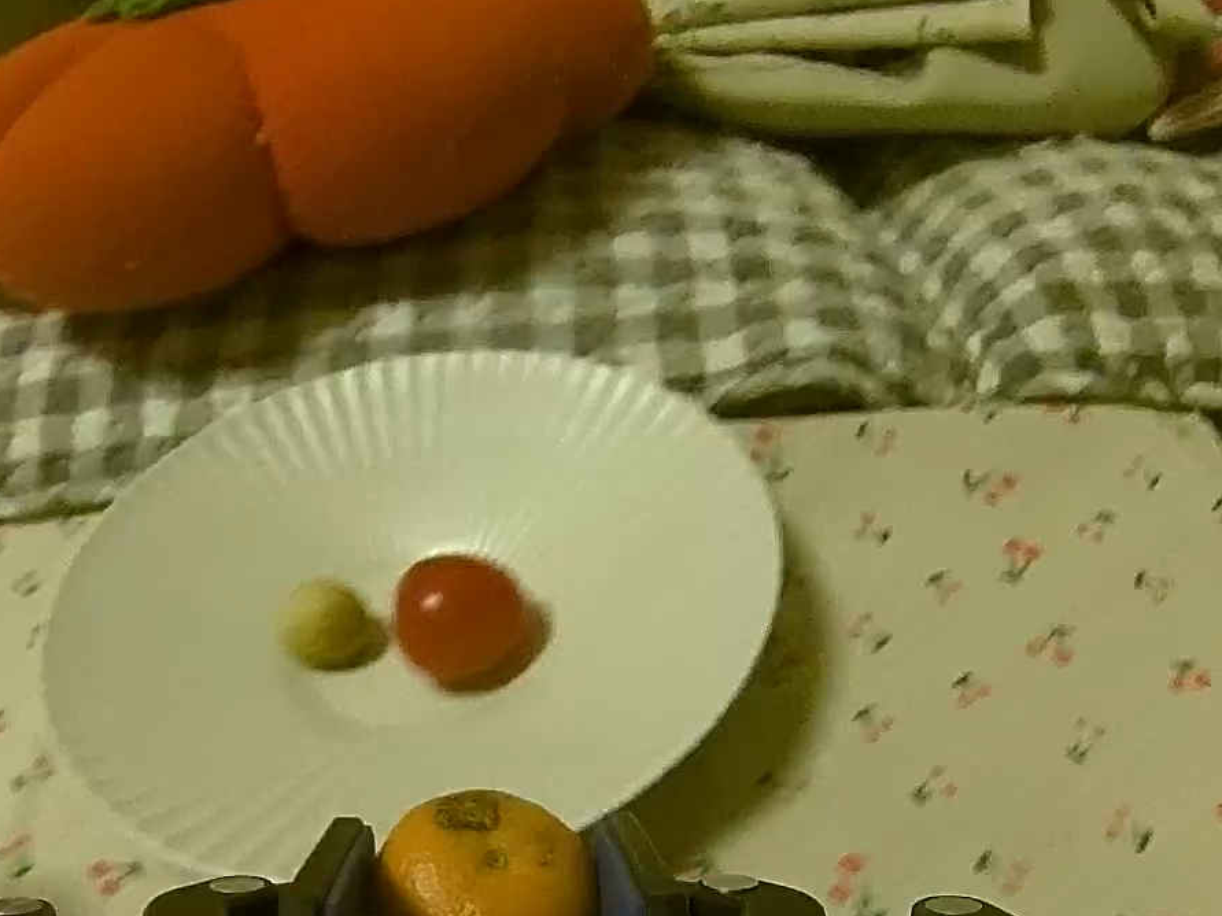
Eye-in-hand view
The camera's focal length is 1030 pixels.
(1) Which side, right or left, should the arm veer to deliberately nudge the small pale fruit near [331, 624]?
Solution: left
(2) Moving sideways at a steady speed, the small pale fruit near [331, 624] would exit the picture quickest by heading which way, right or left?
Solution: left
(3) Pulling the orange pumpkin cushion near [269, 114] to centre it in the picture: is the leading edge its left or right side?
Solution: right
